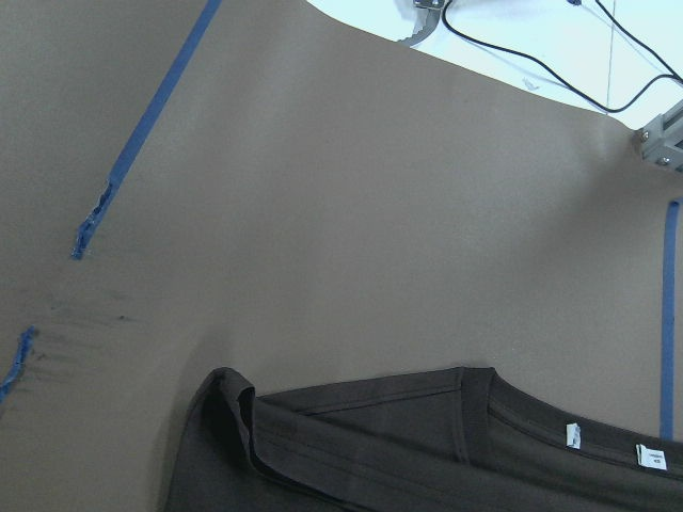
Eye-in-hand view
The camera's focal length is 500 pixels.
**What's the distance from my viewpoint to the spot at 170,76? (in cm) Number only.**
35.9

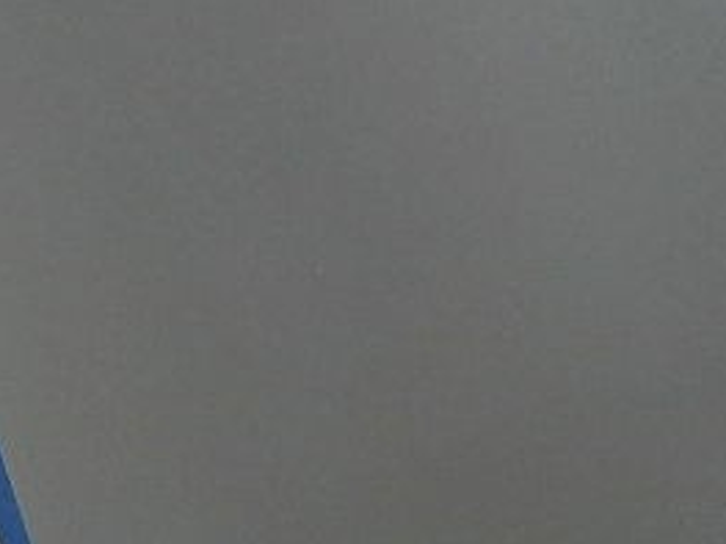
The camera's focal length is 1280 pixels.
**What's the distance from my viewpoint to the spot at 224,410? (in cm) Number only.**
43.4

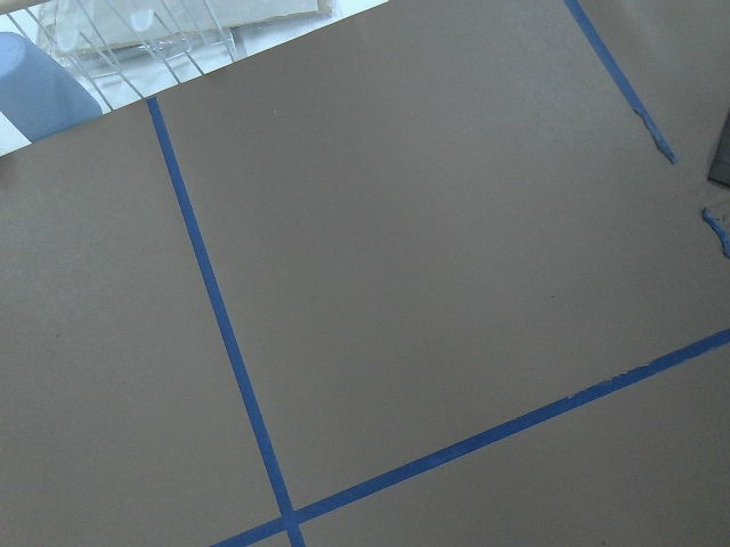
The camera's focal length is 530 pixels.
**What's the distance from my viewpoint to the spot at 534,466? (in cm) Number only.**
40.2

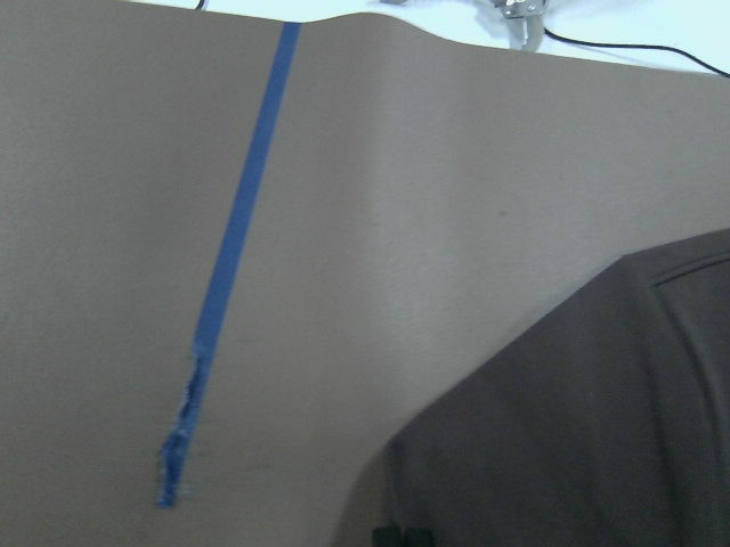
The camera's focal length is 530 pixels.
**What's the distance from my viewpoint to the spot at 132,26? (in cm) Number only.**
29.6

